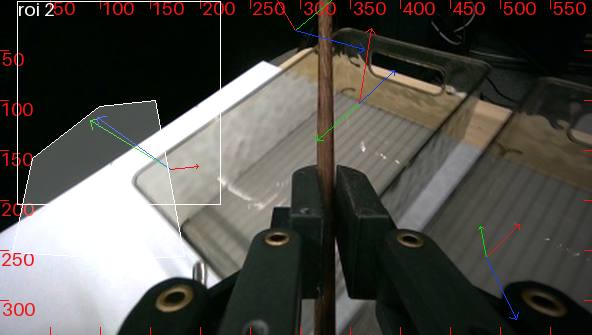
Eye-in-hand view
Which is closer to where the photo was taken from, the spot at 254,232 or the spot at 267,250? The spot at 267,250.
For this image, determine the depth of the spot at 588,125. ~22.7 cm.
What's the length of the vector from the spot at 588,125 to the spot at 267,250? ~28.3 cm.
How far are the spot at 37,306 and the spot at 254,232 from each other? ~19.0 cm.
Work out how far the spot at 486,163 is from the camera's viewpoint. ~22.6 cm.
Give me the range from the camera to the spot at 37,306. ~25.2 cm.
